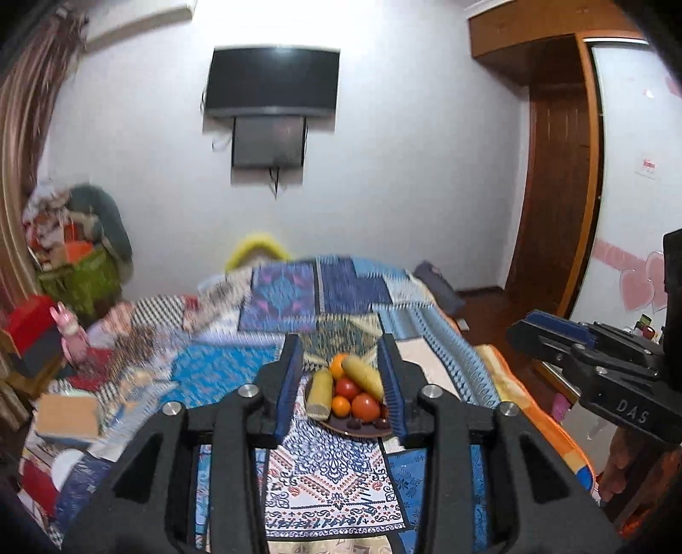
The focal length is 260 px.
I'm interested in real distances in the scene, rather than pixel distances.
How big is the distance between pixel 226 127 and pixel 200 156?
222 millimetres

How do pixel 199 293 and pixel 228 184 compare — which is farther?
pixel 228 184

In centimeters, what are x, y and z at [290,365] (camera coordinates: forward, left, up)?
(9.6, 2.0, -3.5)

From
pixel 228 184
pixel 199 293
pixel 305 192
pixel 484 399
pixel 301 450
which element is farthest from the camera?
pixel 305 192

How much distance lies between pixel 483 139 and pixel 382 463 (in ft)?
7.006

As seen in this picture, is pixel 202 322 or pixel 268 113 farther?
pixel 268 113

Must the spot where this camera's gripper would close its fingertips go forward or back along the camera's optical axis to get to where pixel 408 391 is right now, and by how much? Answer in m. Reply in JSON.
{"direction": "back", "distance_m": 0.052}

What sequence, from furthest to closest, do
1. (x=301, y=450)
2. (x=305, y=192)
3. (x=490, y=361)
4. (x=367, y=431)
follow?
(x=305, y=192) > (x=490, y=361) > (x=367, y=431) > (x=301, y=450)

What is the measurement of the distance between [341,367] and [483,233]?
198.4 cm

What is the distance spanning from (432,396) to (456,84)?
6.912 ft

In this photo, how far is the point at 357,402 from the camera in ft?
1.241

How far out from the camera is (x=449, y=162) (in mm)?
1631

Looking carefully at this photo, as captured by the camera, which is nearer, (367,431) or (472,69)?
(367,431)

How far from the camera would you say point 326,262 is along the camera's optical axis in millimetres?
883

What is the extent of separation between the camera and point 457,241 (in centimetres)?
191.3

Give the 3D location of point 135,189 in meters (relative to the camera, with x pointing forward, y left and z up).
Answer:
(1.140, 1.228, 0.505)

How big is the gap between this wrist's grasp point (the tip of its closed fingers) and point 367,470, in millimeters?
289

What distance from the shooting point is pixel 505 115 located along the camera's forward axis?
1583 mm

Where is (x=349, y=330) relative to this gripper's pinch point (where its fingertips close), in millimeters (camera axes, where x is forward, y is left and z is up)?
(505, -18, -102)

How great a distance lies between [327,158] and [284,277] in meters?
0.956

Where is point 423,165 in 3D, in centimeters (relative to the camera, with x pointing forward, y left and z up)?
(159.4, -54.5, 72.9)

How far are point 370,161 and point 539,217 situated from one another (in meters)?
1.503

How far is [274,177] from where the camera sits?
1.386m

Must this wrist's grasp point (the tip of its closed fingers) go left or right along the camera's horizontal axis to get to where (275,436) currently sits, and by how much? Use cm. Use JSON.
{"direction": "left", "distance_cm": 2.0}

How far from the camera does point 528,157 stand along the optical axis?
1680 mm

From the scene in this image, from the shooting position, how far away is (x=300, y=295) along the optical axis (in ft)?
2.362

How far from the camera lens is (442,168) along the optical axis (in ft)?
5.366
